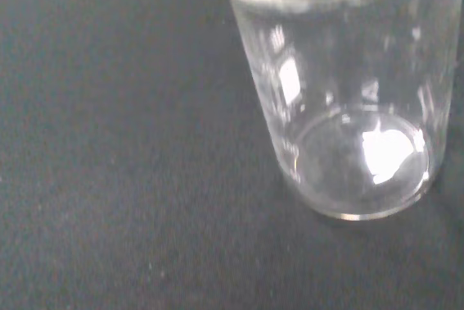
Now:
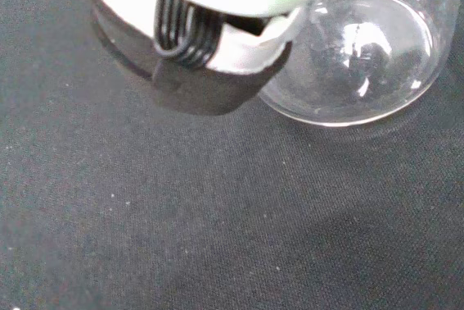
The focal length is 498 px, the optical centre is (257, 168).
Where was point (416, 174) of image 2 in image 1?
[390, 263]
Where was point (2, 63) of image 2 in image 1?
[53, 133]
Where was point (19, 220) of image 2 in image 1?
[71, 281]
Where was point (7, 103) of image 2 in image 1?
[59, 173]
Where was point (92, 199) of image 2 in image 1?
[129, 267]
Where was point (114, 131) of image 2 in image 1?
[148, 206]
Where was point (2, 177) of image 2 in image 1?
[56, 242]
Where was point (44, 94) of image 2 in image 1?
[90, 166]
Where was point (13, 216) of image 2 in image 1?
[66, 278]
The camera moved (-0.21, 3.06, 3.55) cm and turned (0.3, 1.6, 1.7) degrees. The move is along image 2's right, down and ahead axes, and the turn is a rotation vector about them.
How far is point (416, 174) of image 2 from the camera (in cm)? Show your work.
Match in image 1: (390, 263)
Lens distortion: small
With the camera's turn undone = (390, 263) rotated by (-0.3, -1.6, -1.7) degrees = (378, 261)
Disparity in y = 261 − 174 = 87 px
Pixels from centre = 261 − 168 = 93 px
Depth = (focal length × move down − pixels from centre × move ahead) / disparity = (498 × 3.06 − 93 × 3.55) / 87 = (1523.88 − 330.15) / 87 = 1193.73 / 87 = 13.7 cm
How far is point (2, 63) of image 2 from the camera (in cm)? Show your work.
Match in image 1: (53, 133)
Lens distortion: small
With the camera's turn undone = (53, 133) rotated by (-0.3, -1.6, -1.7) degrees = (36, 142)
Disparity in y = 142 − 63 = 79 px
Pixels from centre = 142 − 168 = -26 px
Depth = (focal length × move down − pixels from centre × move ahead) / disparity = (498 × 3.06 − (-26) × 3.55) / 79 = (1523.88 − (-92.3)) / 79 = 1616.18 / 79 = 20.5 cm
